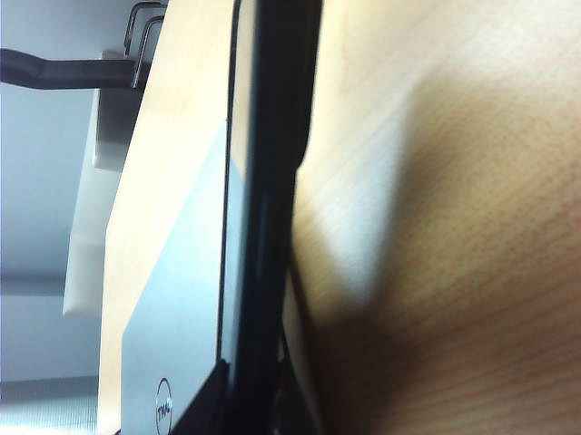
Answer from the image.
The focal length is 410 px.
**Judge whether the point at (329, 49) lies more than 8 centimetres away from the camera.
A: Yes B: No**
A

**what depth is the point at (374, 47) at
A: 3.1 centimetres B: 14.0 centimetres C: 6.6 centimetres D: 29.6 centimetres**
B

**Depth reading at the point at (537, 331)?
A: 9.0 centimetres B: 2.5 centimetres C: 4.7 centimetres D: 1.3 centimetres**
A

